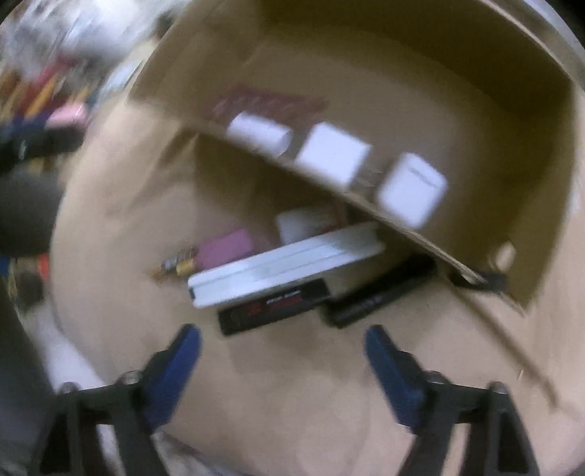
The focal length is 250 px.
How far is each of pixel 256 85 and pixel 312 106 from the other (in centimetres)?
6.2

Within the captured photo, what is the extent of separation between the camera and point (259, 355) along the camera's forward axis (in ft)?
0.513

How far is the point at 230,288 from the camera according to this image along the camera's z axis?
0.135 meters

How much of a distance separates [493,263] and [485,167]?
86mm

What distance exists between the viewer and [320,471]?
12.5 cm

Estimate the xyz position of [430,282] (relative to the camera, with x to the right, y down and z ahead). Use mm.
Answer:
(104, 31, 162)

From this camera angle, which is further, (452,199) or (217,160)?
(217,160)

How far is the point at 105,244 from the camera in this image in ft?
0.613

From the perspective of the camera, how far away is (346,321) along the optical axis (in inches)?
5.99

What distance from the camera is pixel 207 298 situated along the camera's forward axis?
0.133m

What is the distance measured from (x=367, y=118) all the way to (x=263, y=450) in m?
0.281

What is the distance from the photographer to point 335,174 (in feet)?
0.559

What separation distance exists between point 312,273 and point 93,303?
0.209 meters

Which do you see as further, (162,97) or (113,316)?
(113,316)

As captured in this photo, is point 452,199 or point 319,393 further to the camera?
point 452,199

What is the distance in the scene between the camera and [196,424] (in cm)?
14.1

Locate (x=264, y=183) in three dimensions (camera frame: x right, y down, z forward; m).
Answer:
(-0.022, -0.043, 0.189)

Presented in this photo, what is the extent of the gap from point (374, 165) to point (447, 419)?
0.178 metres

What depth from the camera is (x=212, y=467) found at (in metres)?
0.129

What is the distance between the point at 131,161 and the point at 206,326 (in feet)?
0.610

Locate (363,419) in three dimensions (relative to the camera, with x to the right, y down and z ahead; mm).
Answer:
(53, 130, 137)
